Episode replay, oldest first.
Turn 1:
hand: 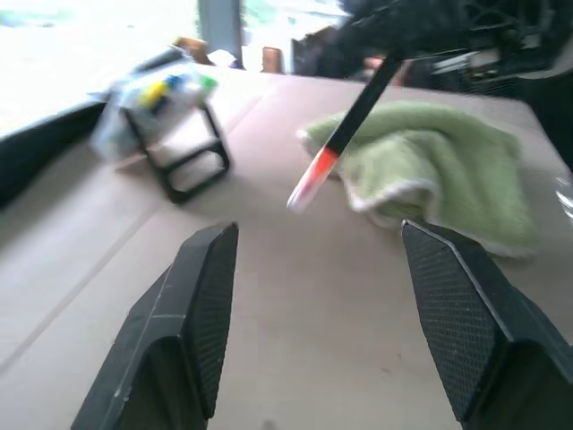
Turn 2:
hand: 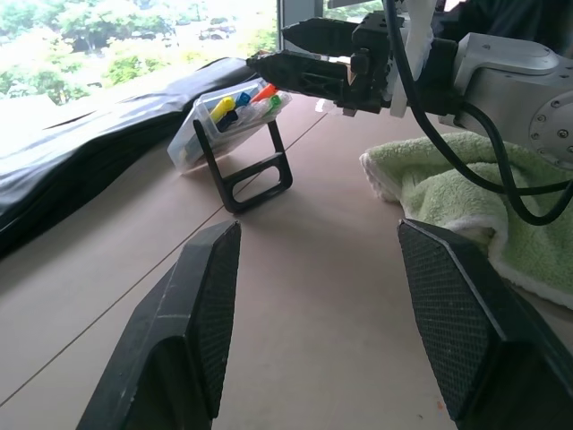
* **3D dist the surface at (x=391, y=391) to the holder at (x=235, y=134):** 0.218 m.
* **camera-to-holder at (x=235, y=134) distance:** 0.293 m.
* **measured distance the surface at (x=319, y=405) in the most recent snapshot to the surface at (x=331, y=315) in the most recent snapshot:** 0.060 m.
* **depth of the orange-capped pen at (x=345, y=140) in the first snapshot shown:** 0.202 m.
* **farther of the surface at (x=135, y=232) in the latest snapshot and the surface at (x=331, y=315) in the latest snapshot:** The surface at (x=135, y=232) in the latest snapshot.
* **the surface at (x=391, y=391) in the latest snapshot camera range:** 0.196 m.
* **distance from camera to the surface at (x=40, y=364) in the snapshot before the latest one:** 0.202 m.
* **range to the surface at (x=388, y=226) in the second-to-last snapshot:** 0.283 m.
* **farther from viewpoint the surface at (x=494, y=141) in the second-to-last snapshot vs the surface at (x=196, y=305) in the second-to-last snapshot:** The surface at (x=494, y=141) in the second-to-last snapshot.
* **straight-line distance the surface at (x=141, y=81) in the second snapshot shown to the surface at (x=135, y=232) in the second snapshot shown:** 0.353 m.
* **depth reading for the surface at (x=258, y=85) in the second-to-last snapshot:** 0.530 m.
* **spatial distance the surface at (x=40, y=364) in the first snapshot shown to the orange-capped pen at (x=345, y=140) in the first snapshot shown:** 0.219 m.
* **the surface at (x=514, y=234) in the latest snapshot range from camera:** 0.244 m.
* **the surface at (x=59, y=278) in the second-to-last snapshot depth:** 0.252 m.
